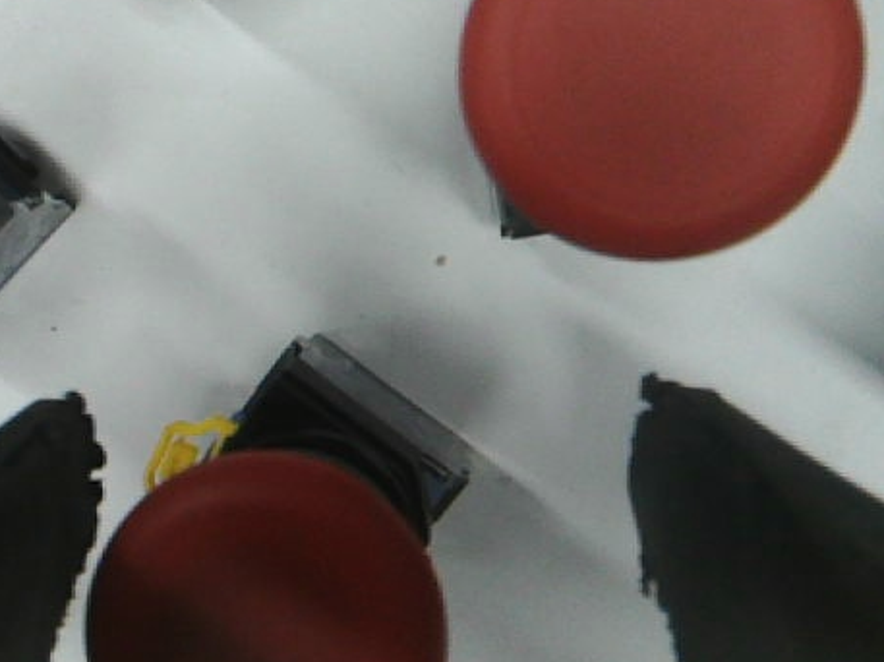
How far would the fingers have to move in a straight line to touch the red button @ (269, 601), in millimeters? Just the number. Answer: 20
